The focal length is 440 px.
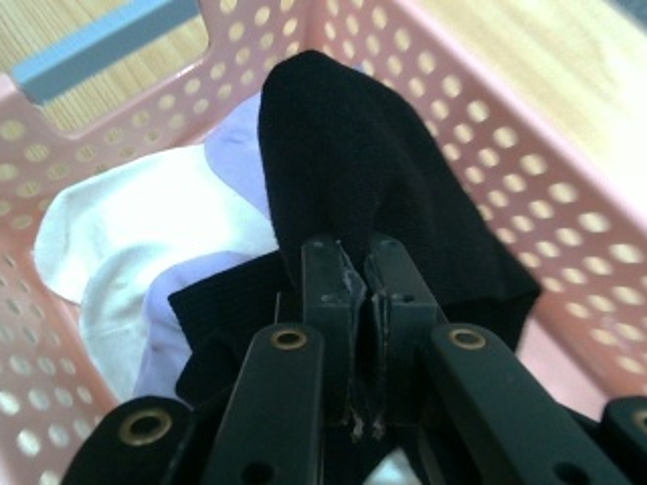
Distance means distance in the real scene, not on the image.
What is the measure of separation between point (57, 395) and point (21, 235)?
0.088 metres

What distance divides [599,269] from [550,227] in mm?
24

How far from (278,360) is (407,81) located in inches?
6.61

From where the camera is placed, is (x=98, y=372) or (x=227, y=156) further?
(x=227, y=156)

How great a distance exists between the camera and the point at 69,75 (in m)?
0.172

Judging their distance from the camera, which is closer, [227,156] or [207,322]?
[207,322]

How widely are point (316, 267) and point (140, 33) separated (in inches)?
5.79

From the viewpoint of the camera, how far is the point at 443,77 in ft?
0.594

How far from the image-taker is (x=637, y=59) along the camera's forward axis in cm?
27.1

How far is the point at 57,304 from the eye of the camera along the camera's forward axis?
0.696 ft

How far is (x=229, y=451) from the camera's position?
1.93 inches

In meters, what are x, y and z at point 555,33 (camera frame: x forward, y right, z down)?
(0.277, 0.144, -0.131)

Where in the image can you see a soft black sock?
(368, 170)

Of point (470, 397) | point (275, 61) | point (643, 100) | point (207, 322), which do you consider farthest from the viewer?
point (643, 100)

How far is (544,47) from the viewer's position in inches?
10.76

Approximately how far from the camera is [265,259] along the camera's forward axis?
0.681 ft

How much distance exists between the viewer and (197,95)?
223mm

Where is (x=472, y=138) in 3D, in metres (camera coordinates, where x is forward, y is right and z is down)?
(0.188, 0.063, -0.044)
